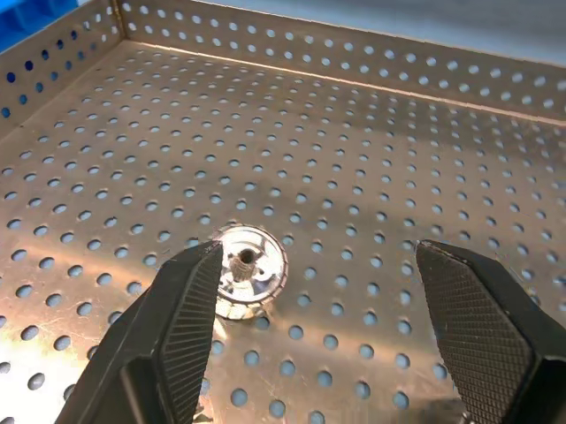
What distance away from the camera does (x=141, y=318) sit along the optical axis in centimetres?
6.7

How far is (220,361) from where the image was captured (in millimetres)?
168

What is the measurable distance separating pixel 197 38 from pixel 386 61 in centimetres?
18.2

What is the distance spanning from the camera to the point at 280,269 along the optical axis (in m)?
0.18

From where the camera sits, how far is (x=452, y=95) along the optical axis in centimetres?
33.0

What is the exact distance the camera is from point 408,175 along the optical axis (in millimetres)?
259

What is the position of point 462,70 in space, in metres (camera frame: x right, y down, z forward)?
(0.168, -0.131, 0.317)

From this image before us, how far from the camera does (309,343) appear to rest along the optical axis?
0.18 metres

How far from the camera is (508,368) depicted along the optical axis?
0.06m

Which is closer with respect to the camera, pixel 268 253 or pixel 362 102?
pixel 268 253

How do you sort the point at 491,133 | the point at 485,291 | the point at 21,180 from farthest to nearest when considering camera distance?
the point at 491,133 > the point at 21,180 > the point at 485,291

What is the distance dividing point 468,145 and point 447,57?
8.6cm

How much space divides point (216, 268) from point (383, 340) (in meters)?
0.12

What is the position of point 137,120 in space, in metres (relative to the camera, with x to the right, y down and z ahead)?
(-0.111, -0.072, 0.271)

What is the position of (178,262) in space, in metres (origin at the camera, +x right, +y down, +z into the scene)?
(-0.025, 0.012, 0.085)

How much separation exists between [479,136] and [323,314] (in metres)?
0.23

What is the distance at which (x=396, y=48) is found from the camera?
0.31 metres

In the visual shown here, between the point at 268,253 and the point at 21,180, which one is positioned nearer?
the point at 268,253

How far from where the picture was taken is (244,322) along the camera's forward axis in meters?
0.18

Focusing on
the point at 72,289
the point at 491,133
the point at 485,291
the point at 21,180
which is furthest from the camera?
the point at 491,133

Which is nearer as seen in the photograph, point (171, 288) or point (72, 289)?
point (171, 288)

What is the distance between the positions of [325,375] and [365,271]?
0.209 feet

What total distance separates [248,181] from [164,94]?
4.83 inches
